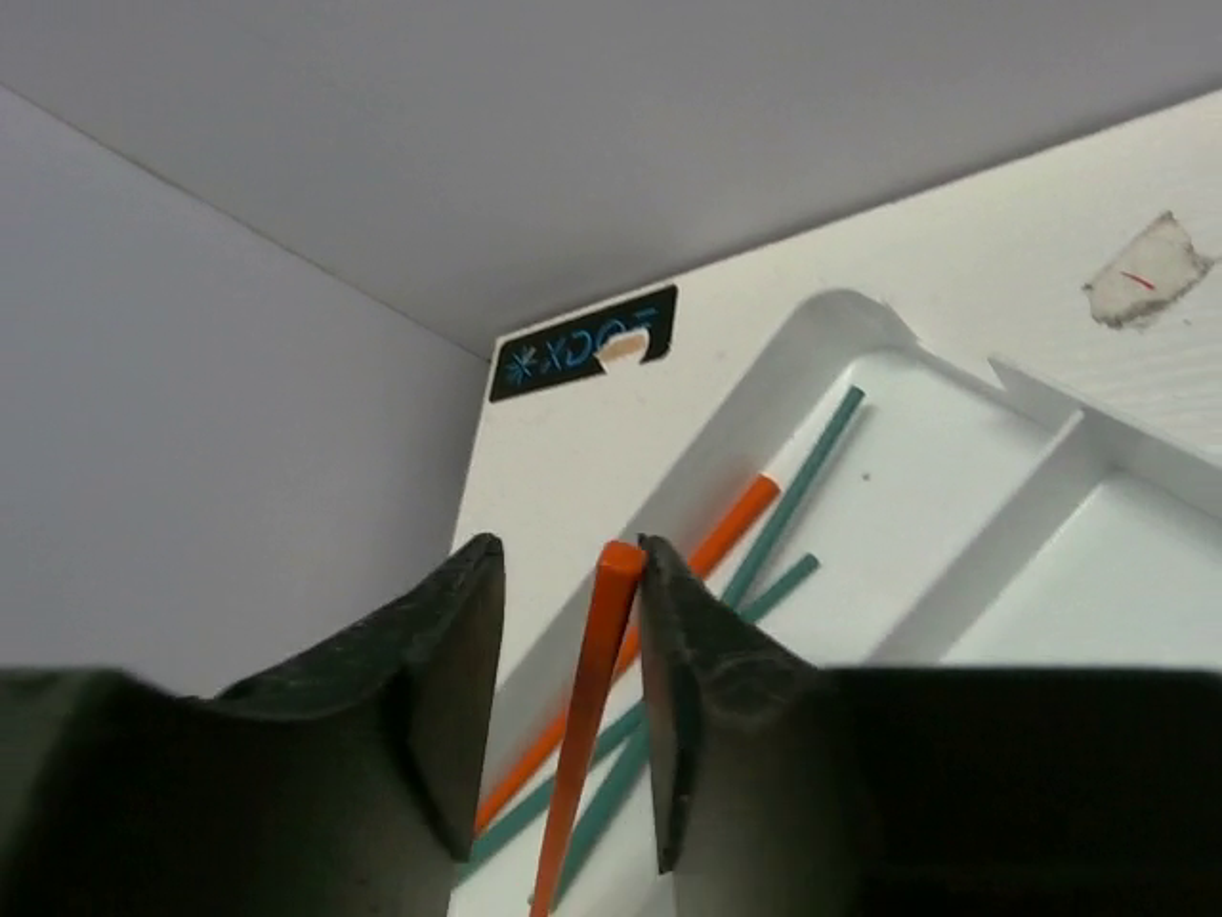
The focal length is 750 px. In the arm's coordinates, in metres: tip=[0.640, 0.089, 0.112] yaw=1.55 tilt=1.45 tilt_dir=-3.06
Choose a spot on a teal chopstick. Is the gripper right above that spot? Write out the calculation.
Teal chopstick: pixel (760, 549)
Going straight down, the gripper lands at: (786, 652)
Gap right in the image ≈ -0.002 m
Gap up in the image ≈ 0.030 m
Image right, in the arm's axes = (cos(yaw), sin(yaw)) = (cos(1.55), sin(1.55)) = (0.021, 1.000)
Image up, in the arm's axes = (-sin(yaw), cos(yaw)) = (-1.000, 0.021)
Move = gap right × image right + gap up × image up = -0.002 × (0.021, 1.000) + 0.030 × (-1.000, 0.021) = (-0.030, -0.001) m
Target = tip + move = (0.640, 0.089) + (-0.030, -0.001) = (0.610, 0.088) m
Length of the move = √((-0.030)² + (-0.001)²) = 0.030 m
Lined up (within 0.02 m)? 0.030 ≥ 0.02, so no
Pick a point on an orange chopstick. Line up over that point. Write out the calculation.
Orange chopstick: pixel (757, 497)
Going straight down, the gripper lands at: (786, 652)
Gap right in the image ≈ -0.001 m
Gap up in the image ≈ 0.047 m
Image right, in the arm's axes = (cos(yaw), sin(yaw)) = (cos(1.55), sin(1.55)) = (0.021, 1.000)
Image up, in the arm's axes = (-sin(yaw), cos(yaw)) = (-1.000, 0.021)
Move = gap right × image right + gap up × image up = -0.001 × (0.021, 1.000) + 0.047 × (-1.000, 0.021) = (-0.047, 0.000) m
Target = tip + move = (0.640, 0.089) + (-0.047, 0.000) = (0.593, 0.089) m
Length of the move = √((-0.047)² + 0.000²) = 0.047 m
Already lined up (within 0.02 m)? 0.047 ≥ 0.02, so no
